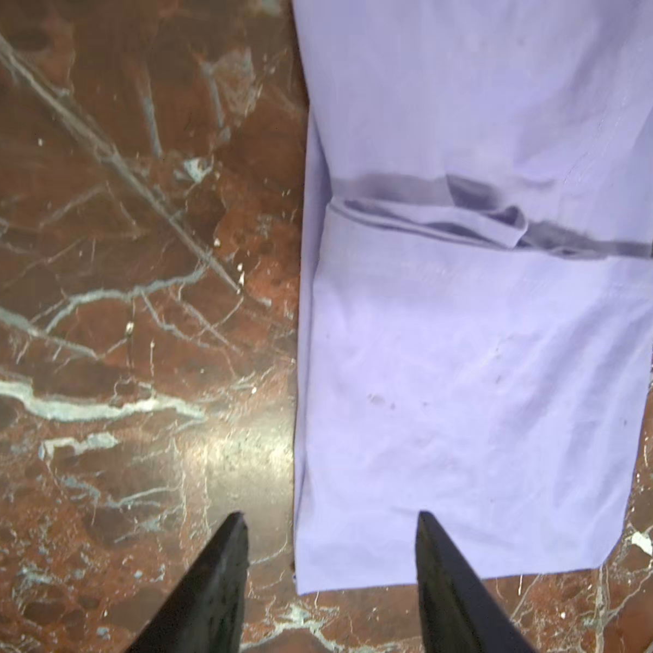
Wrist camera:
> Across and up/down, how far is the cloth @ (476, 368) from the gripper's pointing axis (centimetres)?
right: 8.4, down: 2.4
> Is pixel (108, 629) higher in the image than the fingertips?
No.
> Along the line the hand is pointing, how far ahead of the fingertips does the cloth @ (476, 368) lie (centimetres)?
11.0
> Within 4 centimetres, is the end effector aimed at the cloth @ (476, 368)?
No.
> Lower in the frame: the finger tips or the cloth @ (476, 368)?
The finger tips.
